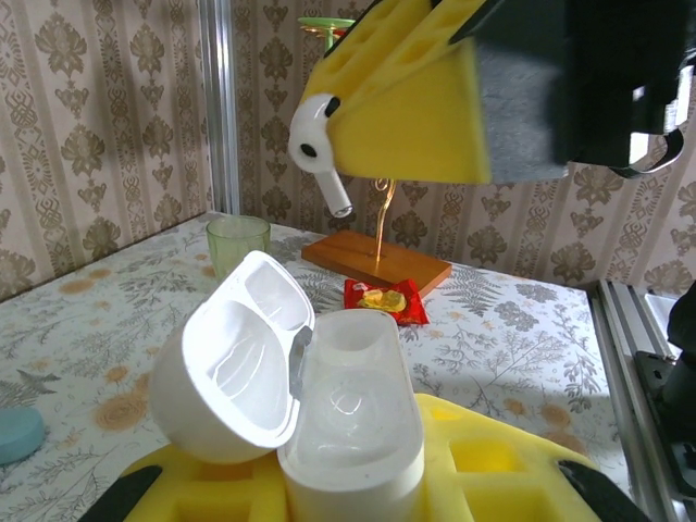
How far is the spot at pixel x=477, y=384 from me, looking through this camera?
44.6 centimeters.
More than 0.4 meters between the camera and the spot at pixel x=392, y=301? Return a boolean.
True
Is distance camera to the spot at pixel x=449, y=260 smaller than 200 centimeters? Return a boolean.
True
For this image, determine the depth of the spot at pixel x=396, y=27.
12.4 centimeters.
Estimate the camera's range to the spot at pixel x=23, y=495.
30.7 centimeters.
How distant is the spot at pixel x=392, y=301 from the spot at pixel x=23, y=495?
40.4 centimeters.
